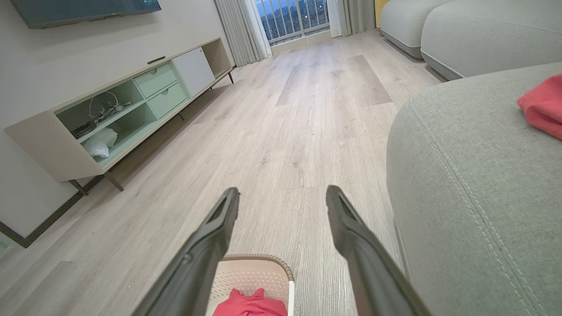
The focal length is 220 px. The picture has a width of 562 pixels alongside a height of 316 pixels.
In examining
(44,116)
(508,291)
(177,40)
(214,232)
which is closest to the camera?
(214,232)

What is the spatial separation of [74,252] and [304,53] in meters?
3.080

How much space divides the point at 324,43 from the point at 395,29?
5.274ft

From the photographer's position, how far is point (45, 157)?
1083 millimetres

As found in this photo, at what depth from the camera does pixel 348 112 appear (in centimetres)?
121.7

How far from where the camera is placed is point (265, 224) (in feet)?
2.392

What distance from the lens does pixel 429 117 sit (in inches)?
13.65

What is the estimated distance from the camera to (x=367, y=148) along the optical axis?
907mm

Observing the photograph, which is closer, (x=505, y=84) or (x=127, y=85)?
(x=505, y=84)

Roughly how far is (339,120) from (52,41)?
1.742m

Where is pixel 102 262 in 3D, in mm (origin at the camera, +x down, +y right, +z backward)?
(392, -674, -809)

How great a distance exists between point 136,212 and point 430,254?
3.748ft

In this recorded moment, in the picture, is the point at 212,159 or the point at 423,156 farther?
the point at 212,159

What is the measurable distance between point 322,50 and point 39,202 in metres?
3.052

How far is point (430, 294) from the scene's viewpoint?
0.810 feet

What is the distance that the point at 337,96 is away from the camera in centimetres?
144.5

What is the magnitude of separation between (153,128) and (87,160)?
45.6 centimetres

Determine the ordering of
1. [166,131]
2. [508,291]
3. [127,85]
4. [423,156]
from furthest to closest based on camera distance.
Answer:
[166,131] > [127,85] > [423,156] > [508,291]

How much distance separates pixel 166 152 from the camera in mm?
1507

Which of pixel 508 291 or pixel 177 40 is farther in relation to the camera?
pixel 177 40

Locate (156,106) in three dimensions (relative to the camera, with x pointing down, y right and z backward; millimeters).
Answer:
(-360, -854, -1498)

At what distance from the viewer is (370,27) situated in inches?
125.44

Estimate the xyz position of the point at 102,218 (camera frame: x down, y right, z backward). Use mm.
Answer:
(293, -870, -1054)
